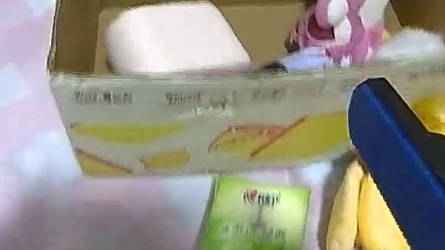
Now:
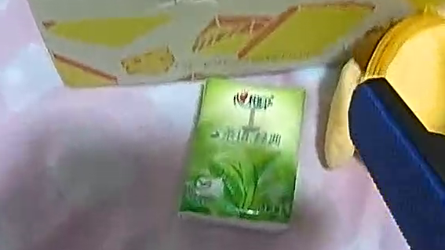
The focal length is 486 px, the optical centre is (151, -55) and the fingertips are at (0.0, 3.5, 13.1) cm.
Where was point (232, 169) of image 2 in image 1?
out of view
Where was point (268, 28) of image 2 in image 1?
[279, 133]
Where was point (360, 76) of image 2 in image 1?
[363, 179]
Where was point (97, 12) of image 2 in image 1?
[122, 118]
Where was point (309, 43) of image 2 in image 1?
[317, 144]
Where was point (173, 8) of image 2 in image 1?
[192, 118]
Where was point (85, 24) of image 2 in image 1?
[110, 127]
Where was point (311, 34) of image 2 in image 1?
[319, 137]
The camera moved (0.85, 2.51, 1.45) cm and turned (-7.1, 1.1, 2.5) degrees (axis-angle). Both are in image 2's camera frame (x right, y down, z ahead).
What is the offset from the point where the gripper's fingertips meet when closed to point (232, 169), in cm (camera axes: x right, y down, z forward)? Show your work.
Same point in image 1: out of view, so can't triangulate
Estimated depth ≈ 20.7 cm
Right of the camera ≈ 3.8 cm
Down from the camera ≈ 10.5 cm
From the fingertips = (right, down, depth) − fingertips = (3.8, 10.5, 20.7) − (0.0, 3.5, 13.1) = (3.8, 7.0, 7.6) cm
Between the fingers? no
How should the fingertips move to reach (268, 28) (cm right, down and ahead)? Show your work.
Same point in image 1: (279, 133)
Lens distortion: too large to triangulate
Estimated depth ≈ 22.8 cm
Right of the camera ≈ 5.6 cm
Down from the camera ≈ 4.1 cm
From the fingertips = (right, down, depth) − fingertips = (5.6, 4.1, 22.8) − (0.0, 3.5, 13.1) = (5.6, 0.6, 9.7) cm
Between the fingers? no
